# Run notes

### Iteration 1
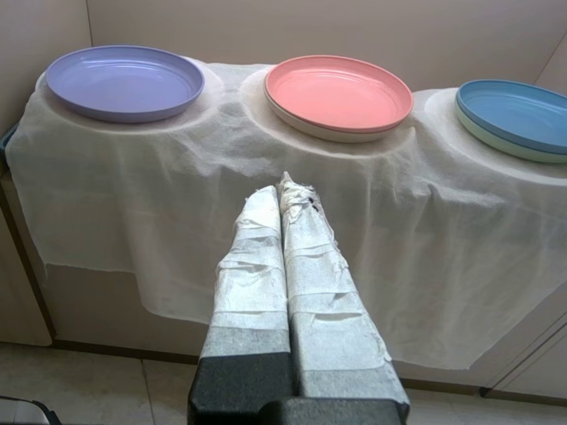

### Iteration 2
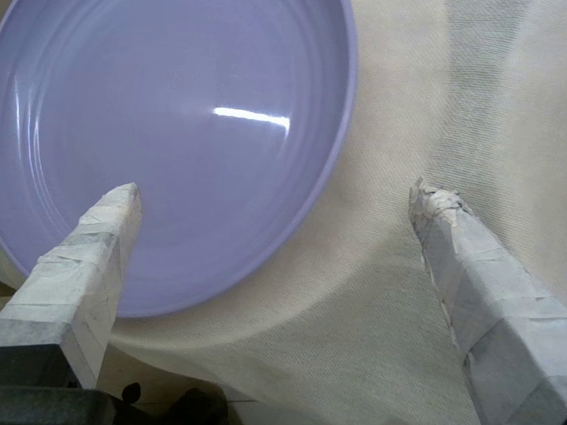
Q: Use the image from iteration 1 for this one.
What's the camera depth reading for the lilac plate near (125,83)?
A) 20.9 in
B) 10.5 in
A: A

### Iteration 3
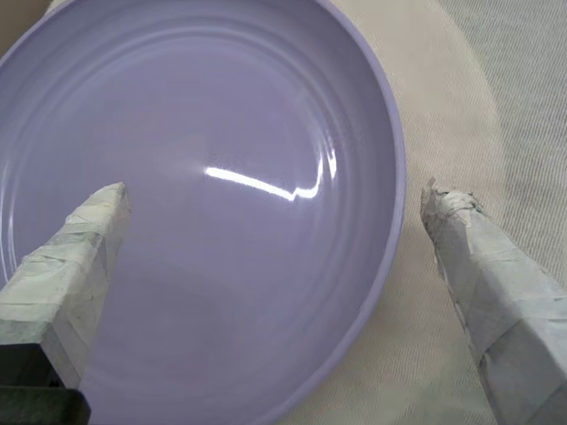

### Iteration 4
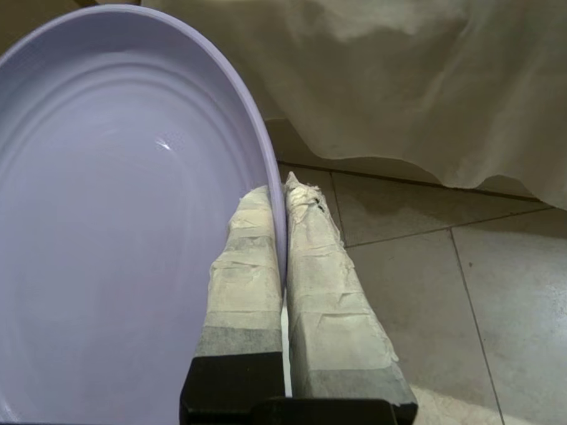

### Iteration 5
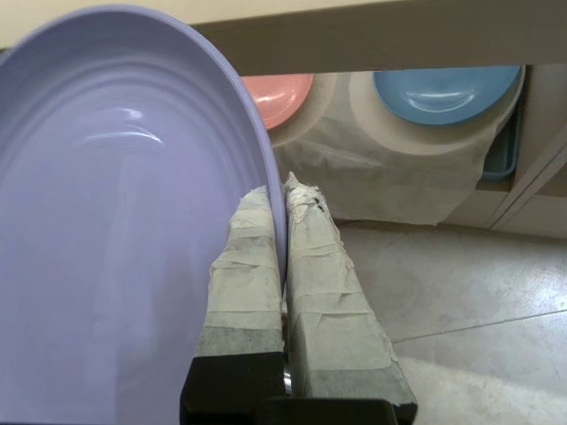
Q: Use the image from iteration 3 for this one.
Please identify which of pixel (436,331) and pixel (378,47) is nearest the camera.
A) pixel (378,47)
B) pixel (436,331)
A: B
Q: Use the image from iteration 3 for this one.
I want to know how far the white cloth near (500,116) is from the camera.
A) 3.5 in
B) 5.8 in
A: B
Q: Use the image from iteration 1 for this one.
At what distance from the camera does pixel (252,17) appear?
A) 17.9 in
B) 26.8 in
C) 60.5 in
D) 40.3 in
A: B
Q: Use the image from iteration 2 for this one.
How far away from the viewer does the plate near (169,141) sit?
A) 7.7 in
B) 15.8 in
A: A
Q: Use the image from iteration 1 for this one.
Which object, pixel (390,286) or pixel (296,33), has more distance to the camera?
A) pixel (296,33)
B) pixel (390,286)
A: A
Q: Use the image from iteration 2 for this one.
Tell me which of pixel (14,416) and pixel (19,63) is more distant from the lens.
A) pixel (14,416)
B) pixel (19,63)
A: B
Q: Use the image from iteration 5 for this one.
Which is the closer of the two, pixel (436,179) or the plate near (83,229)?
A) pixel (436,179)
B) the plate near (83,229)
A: B
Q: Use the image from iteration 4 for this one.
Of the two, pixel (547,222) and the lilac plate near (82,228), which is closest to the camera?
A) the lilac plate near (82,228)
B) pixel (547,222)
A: A
